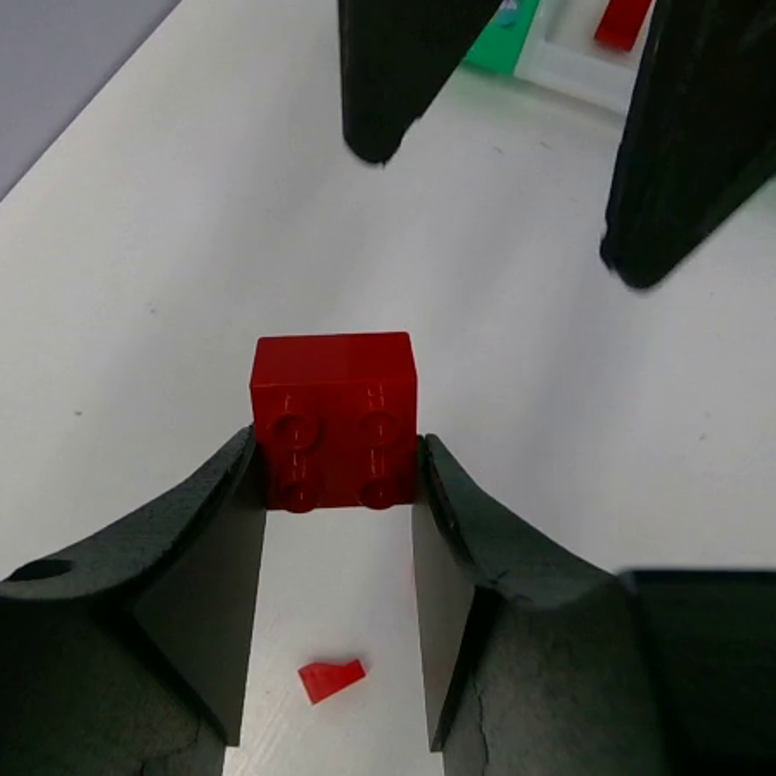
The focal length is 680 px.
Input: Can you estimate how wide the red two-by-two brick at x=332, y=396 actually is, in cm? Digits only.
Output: 3.1
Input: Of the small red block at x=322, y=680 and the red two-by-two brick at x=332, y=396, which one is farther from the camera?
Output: small red block
